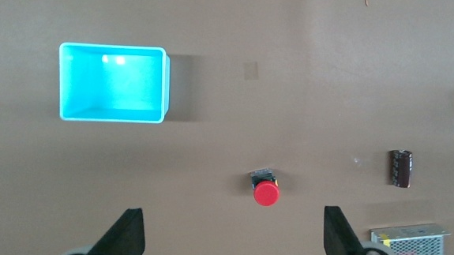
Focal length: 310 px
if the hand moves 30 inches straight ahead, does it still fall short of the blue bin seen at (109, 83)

No.

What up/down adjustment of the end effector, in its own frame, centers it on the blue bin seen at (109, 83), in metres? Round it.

Up: 0.06 metres.

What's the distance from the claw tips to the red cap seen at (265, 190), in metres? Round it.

Roughly 0.31 metres.

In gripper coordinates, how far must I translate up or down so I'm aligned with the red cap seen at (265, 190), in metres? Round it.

Down: 0.10 metres.

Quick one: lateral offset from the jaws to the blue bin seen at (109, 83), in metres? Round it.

Left: 0.23 metres.

